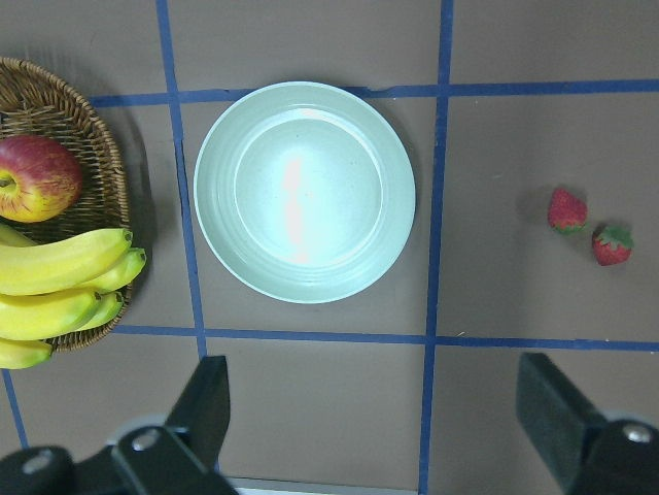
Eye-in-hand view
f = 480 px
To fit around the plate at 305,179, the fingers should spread 19.6 cm.
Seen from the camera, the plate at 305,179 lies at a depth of 43.7 cm.
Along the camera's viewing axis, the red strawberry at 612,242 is 40.4 cm out.
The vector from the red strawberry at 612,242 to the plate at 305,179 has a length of 26.8 cm.
